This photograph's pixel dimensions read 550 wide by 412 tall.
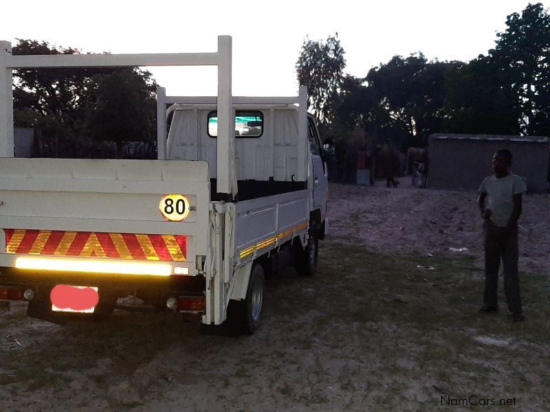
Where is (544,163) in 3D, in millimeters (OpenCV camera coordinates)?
(12178, -1908, 23938)

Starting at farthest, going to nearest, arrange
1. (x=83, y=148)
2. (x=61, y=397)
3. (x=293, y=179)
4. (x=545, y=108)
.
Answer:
1. (x=545, y=108)
2. (x=83, y=148)
3. (x=293, y=179)
4. (x=61, y=397)

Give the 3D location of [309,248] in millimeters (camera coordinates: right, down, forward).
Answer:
(504, 636, 7855)

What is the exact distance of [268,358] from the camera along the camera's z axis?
184 inches

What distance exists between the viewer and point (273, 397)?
3.88 meters

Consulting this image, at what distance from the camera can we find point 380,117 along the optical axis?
52656 millimetres

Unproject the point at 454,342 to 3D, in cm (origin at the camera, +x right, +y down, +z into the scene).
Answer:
(173, 132, 512)

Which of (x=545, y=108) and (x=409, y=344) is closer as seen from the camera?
(x=409, y=344)

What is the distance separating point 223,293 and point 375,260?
5669mm

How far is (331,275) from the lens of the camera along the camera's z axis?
820cm

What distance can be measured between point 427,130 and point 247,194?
46.4m

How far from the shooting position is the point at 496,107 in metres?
32.9

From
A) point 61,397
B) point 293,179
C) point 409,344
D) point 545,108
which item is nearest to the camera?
point 61,397

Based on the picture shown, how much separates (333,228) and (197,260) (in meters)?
9.87

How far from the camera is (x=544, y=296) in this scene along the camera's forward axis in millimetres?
6867

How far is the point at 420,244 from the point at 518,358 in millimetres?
6729

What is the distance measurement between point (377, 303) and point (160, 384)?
129 inches

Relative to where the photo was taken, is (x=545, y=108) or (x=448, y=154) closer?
(x=448, y=154)

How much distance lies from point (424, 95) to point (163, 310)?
51.7 m

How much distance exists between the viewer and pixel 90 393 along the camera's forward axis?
3.89m

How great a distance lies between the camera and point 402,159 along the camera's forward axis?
41.1 meters

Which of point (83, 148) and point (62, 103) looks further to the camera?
point (62, 103)

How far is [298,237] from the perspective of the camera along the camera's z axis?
7164mm
